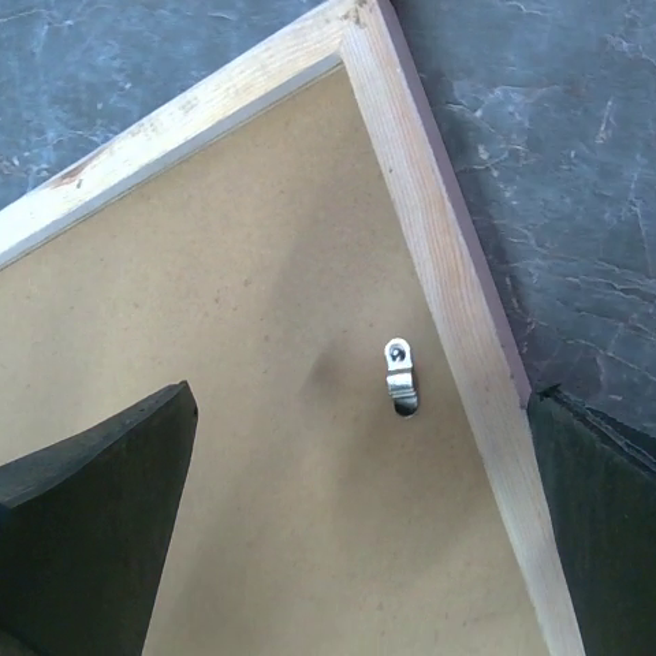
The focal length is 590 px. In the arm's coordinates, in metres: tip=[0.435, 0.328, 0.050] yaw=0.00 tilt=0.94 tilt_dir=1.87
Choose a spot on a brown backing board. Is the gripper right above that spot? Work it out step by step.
Brown backing board: pixel (342, 556)
Spot straight below the gripper: (401, 384)
Gap right in the image ≈ -0.024 m
Gap up in the image ≈ -0.059 m
Image right, in the arm's axes = (cos(yaw), sin(yaw)) = (cos(0.00), sin(0.00)) = (1.000, 0.000)
Image up, in the arm's axes = (-sin(yaw), cos(yaw)) = (0.000, 1.000)
Move = gap right × image right + gap up × image up = -0.024 × (1.000, 0.000) + (-0.059) × (0.000, 1.000) = (-0.024, -0.059) m
Target = tip + move = (0.435, 0.328) + (-0.024, -0.059) = (0.411, 0.269) m
Distance to move = √((-0.024)² + (-0.059)²) = 0.064 m
Lined up (within 0.02 m)? 0.064 ≥ 0.02, so no
